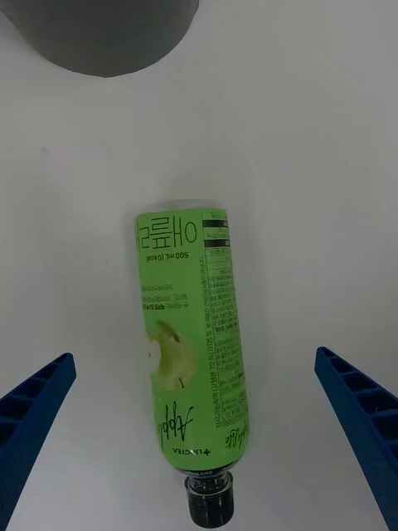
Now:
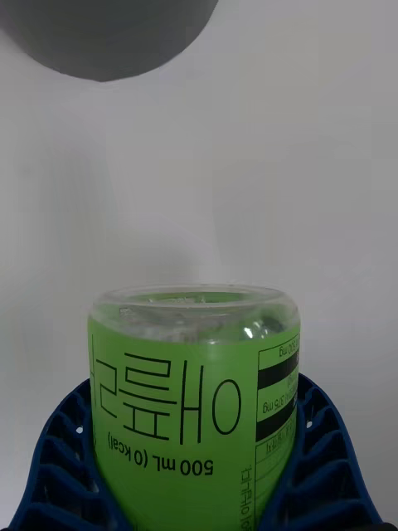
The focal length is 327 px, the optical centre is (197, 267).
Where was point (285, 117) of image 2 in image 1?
[253, 101]
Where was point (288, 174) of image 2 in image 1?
[257, 145]
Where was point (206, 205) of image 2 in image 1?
[195, 172]
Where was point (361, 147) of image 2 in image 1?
[312, 122]
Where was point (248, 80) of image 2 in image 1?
[222, 73]
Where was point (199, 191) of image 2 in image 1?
[189, 161]
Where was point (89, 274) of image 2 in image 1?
[103, 231]
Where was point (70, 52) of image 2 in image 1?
[83, 53]
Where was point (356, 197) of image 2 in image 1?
[310, 161]
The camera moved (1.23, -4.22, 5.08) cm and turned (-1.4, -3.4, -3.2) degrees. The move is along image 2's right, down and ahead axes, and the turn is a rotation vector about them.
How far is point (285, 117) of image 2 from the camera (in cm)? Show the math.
Match in image 1: (253, 101)
Lens distortion: small
With the camera's turn undone = (253, 101) rotated by (1.4, 3.4, 3.2) degrees = (284, 93)
Shift in y = 93 - 117 = -24 px
Pixels from centre = 93 - 267 = -174 px
Depth = (focal length * move down - pixels from centre * move ahead) / shift = (327 * (-4.22) - (-174) * 5.08) / (-24) = (-1379.94 - (-883.92)) / (-24) = -496.02 / (-24) = 20.7 cm
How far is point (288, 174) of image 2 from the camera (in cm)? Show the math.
Match in image 1: (257, 145)
Lens distortion: small
With the camera's turn undone = (257, 145) rotated by (1.4, 3.4, 3.2) degrees = (285, 138)
Shift in y = 138 - 174 = -36 px
Pixels from centre = 138 - 267 = -129 px
Depth = (focal length * move down - pixels from centre * move ahead) / shift = (327 * (-4.22) - (-129) * 5.08) / (-36) = (-1379.94 - (-655.32)) / (-36) = -724.62 / (-36) = 20.1 cm
